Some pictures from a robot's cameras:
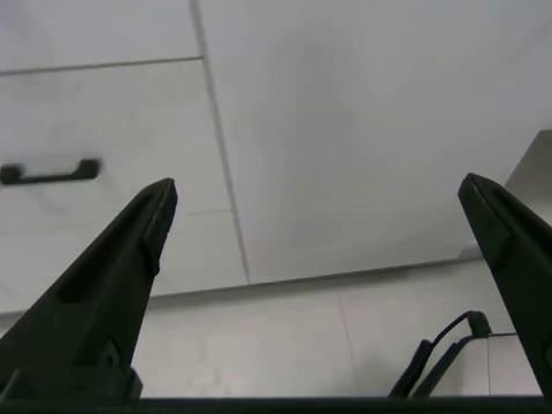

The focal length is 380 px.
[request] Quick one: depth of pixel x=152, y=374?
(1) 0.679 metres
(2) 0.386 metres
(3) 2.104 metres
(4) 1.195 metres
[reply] (1) 0.679 metres
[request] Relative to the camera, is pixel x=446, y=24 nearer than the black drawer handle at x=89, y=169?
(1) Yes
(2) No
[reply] (1) Yes
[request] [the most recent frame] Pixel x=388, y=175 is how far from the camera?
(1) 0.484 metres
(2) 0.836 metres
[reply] (1) 0.484 metres
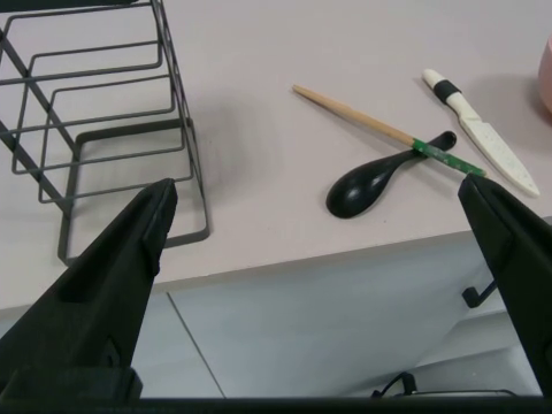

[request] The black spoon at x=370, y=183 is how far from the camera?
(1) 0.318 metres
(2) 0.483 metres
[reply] (1) 0.318 metres
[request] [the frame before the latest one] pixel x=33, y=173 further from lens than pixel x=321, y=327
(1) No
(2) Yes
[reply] (1) No
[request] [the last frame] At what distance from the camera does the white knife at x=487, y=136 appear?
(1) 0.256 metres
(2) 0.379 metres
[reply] (2) 0.379 metres
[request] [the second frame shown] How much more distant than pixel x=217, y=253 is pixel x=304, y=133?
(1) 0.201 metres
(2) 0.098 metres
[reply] (2) 0.098 metres
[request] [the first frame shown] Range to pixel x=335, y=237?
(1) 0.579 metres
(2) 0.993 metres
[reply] (1) 0.579 metres
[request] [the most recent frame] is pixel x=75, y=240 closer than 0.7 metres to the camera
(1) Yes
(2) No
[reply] (1) Yes
